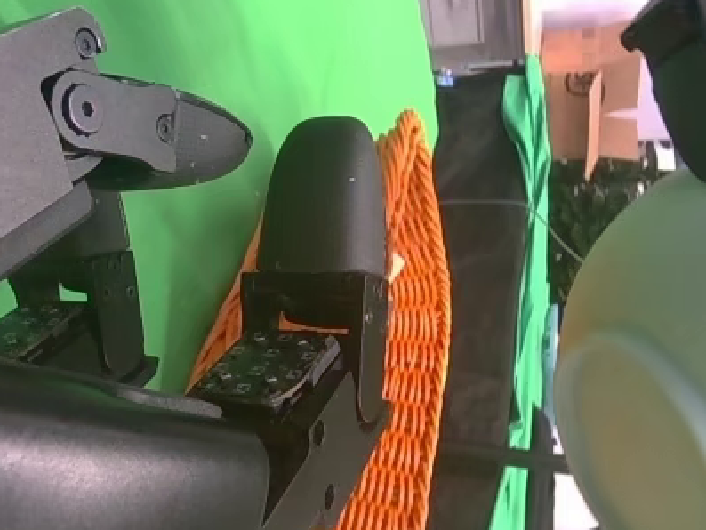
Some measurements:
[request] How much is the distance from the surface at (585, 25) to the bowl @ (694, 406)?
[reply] Roughly 2.36 meters.
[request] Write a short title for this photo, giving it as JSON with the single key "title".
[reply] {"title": "Robot Gripper Beside an Orange Woven Basket"}
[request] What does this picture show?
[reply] A black and grey robot gripper is in front of an orange woven basket on a green surface, with a pale rounded object at the right edge and a cluttered background beyond.
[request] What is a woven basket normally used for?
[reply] It is normally used for holding or carrying things.
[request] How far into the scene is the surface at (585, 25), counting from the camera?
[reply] Roughly 2.34 meters.
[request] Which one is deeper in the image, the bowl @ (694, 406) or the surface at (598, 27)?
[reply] The surface at (598, 27).
